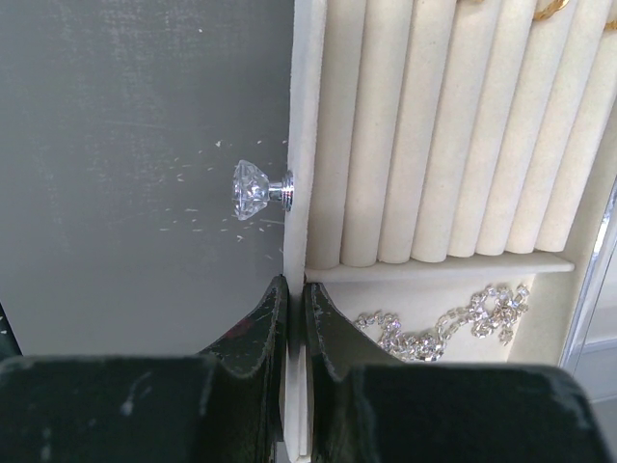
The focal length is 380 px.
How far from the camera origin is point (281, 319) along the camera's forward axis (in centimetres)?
10.4

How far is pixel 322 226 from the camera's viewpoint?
0.172 metres

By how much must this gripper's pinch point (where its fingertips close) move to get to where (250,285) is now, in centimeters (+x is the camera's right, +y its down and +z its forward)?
(-3.4, 1.3, 9.6)

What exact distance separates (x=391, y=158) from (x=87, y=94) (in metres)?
0.151

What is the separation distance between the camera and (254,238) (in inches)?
9.14

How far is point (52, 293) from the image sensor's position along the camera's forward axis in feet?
0.724

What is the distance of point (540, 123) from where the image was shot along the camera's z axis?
0.176m

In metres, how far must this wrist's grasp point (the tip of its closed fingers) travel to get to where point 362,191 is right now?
0.055

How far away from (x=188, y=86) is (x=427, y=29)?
11.6cm

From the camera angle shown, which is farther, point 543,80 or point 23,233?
point 23,233

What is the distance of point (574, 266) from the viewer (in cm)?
19.9

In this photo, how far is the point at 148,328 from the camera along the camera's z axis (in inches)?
9.57

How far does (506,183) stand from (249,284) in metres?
0.159

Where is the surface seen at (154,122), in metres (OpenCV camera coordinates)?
(-0.079, -0.058, 0.194)

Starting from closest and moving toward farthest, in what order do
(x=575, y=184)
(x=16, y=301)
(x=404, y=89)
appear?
1. (x=404, y=89)
2. (x=575, y=184)
3. (x=16, y=301)

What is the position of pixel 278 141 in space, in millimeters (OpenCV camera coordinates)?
(-17, -52, 211)

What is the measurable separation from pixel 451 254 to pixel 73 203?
202mm

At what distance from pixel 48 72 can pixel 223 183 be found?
96mm

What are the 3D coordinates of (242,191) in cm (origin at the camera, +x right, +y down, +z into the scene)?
(-2.3, -1.5, 13.3)

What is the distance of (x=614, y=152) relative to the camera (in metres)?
0.181

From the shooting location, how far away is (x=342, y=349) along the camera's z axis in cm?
8.2

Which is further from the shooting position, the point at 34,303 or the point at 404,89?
the point at 34,303

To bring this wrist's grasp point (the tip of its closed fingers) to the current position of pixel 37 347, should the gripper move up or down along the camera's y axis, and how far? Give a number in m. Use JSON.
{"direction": "down", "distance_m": 0.050}

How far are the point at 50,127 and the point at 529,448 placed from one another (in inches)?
8.84

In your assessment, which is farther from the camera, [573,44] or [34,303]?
[34,303]

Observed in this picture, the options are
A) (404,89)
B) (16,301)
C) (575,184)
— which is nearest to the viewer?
(404,89)

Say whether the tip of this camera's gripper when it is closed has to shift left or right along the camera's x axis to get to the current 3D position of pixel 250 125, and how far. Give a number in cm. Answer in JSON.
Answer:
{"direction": "left", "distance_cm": 2.8}
